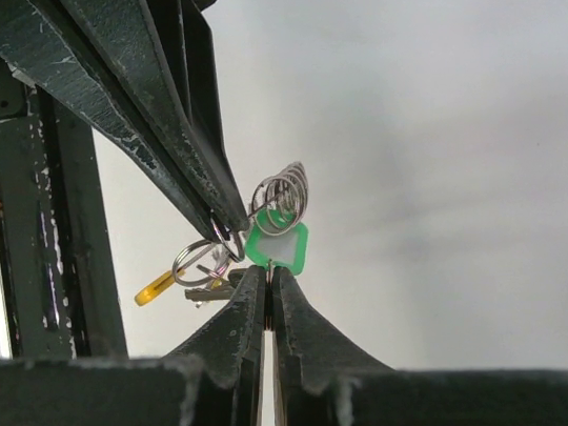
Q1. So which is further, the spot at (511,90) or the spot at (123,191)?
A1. spot at (511,90)

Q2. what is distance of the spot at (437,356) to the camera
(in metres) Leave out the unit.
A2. 0.394

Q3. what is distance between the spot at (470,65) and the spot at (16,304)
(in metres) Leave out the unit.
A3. 0.466

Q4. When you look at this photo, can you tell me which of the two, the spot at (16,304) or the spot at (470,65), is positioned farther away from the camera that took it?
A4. spot at (470,65)

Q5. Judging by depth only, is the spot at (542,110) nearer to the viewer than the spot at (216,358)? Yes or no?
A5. No.

